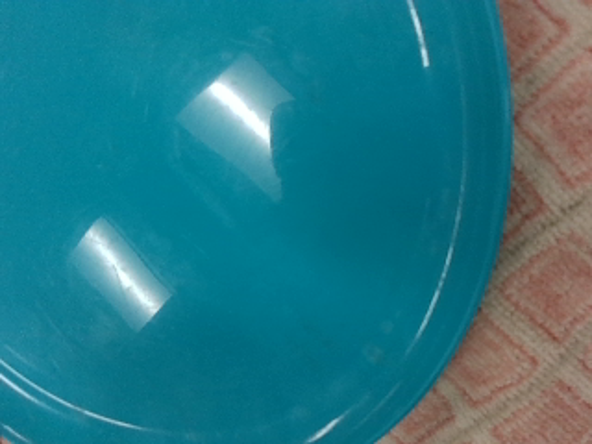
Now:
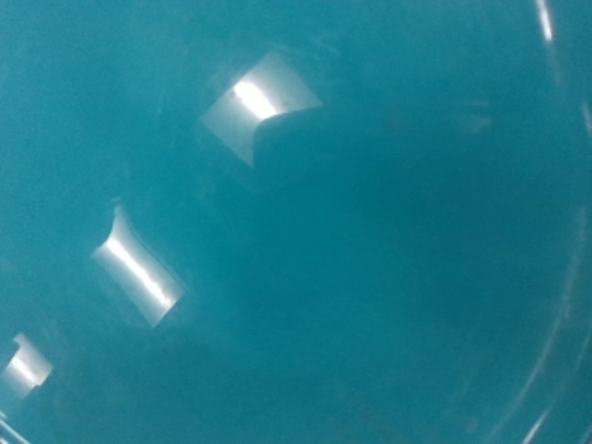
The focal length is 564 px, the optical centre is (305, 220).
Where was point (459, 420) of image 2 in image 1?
[378, 327]
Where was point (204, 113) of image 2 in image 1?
[170, 93]
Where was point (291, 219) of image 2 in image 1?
[242, 175]
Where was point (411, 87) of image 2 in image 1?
[327, 66]
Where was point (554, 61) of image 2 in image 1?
[427, 43]
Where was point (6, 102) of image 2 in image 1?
[5, 91]
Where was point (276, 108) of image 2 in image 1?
[226, 86]
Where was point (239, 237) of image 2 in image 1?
[202, 193]
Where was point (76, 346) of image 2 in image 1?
[70, 295]
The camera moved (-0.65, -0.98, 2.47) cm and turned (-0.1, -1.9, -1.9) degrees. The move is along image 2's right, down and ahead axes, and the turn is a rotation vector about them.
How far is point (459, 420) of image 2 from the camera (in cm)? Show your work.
Match in image 1: (378, 327)
Lens distortion: small
Corrected for the turn = (378, 327) rotated by (0.1, 1.9, 1.9) degrees = (393, 329)
Shift in y = 329 - 420 = -91 px
Pixels from centre = 329 - 220 = 109 px
Depth = (focal length * move down - pixels from centre * move ahead) / shift = (564 * (-0.98) - 109 * 2.47) / (-91) = (-552.72 - 269.23) / (-91) = -821.95 / (-91) = 9.0 cm
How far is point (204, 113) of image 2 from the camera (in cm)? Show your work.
Match in image 1: (170, 93)
Lens distortion: small
Corrected for the turn = (170, 93) rotated by (0.1, 1.9, 1.9) degrees = (194, 89)
Shift in y = 89 - 113 = -24 px
Pixels from centre = 89 - 220 = -131 px
Depth = (focal length * move down - pixels from centre * move ahead) / shift = (564 * (-0.98) - (-131) * 2.47) / (-24) = (-552.72 - (-323.57)) / (-24) = -229.15 / (-24) = 9.5 cm
